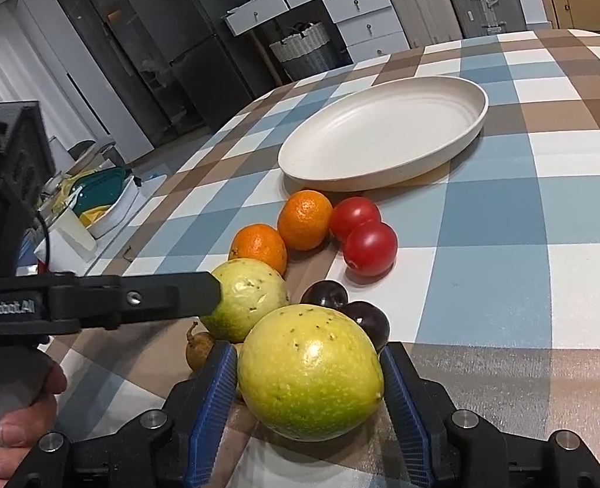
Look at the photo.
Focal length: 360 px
Estimate how far from the lens the spot at pixel (520, 366) is.
1: 0.227 m
2: 0.126 m

2: 0.126 m

Estimate how far from the lens the spot at pixel (120, 105) is.
1: 0.973 m
2: 2.884 m
3: 1.675 m

2: 2.884 m

Estimate how far from the lens the spot at pixel (68, 91) is.
1: 2.876 m
2: 1.981 m

1: 2.876 m

Estimate how far from the lens the spot at pixel (71, 110) is.
1: 1.964 m
2: 3.017 m

2: 3.017 m

Estimate how far from the lens the spot at pixel (324, 313) is.
1: 0.205 m
2: 0.116 m

2: 0.116 m

Estimate how far from the lens the spot at pixel (467, 191) is.
1: 0.103 m
2: 0.475 m
3: 0.222 m

3: 0.222 m

So how far away from us is the spot at pixel (355, 474) in this picture?
1: 0.125 m
2: 0.061 m

1: 0.125 m

